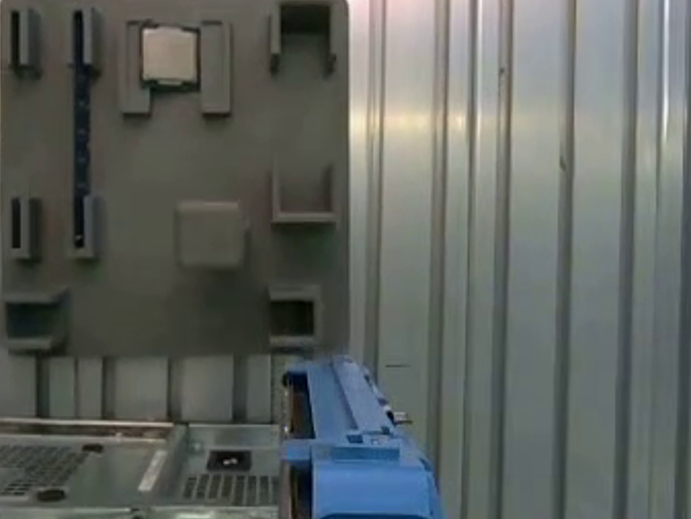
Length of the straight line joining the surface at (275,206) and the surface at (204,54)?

103 mm.

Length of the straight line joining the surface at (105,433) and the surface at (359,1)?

298 mm.

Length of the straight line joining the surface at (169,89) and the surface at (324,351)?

182 mm.

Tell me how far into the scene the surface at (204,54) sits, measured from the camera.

475 mm.

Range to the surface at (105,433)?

448 mm.

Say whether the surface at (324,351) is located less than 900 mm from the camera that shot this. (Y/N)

Y.

